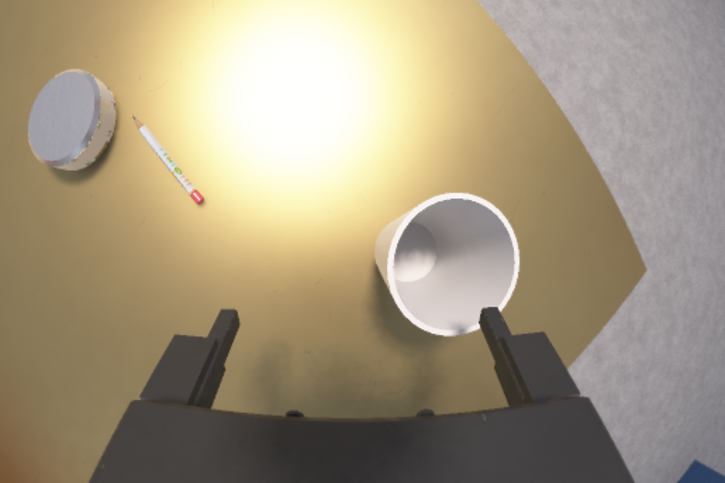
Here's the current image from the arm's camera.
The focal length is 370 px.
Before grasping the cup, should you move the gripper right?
Yes.

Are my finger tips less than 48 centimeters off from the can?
Yes.

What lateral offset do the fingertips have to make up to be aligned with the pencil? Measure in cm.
14.9 centimeters to the left.

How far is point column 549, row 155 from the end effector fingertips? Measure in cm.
Around 26.2 centimeters.

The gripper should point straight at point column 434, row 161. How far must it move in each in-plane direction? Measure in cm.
6.3 centimeters to the right / 2.7 centimeters up.

